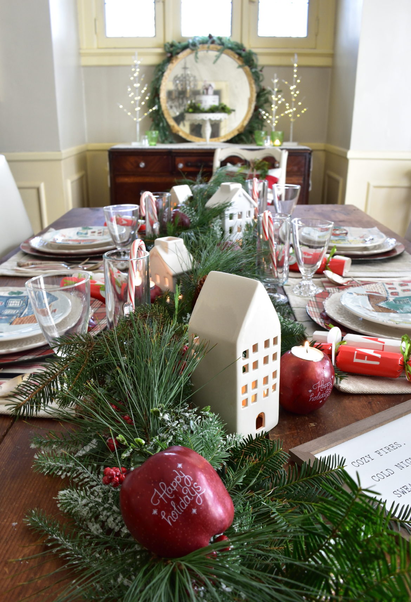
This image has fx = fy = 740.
**What's the minimum gripper opening that fits around the drinking glass near column 280, row 254 in millimetres?**
60

**What's the minimum gripper opening that fits around the small white ceramic house near column 237, row 352 in millimetres?**
104

**length the drinking glass near column 280, row 254 please
In millimetres, please.**
161

